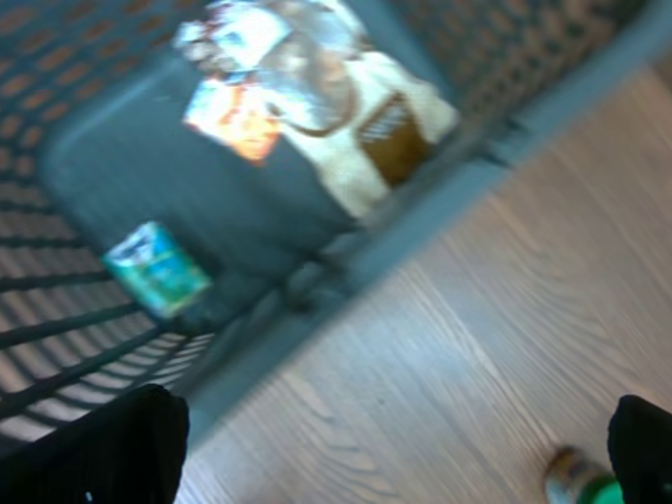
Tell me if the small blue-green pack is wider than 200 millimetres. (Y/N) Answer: N
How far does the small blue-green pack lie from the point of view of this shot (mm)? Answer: Approximately 379 millimetres
